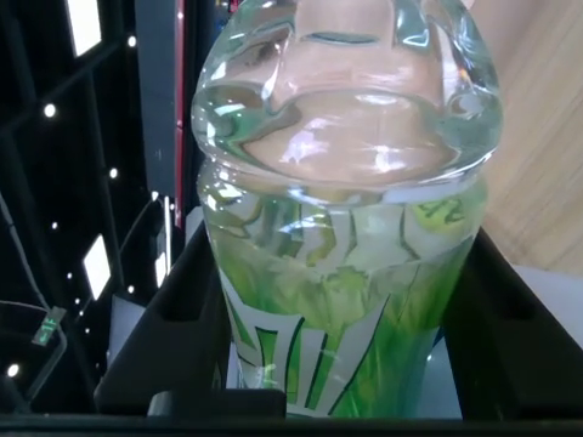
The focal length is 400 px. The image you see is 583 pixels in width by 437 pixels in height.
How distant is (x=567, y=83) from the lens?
0.744 feet

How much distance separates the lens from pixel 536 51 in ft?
0.872

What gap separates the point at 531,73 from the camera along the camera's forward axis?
0.877 feet

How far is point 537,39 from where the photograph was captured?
26.7 centimetres

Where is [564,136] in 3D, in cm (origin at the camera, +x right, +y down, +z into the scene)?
(15.8, -4.7, 22.3)

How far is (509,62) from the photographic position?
0.302 metres

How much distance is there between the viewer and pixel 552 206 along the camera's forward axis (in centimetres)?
22.4

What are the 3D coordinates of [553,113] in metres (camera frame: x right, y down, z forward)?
(0.161, -0.064, 0.236)

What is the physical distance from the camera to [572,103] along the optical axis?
22.0cm

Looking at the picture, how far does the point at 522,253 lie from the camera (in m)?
0.244

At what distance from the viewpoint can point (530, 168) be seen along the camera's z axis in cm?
25.1
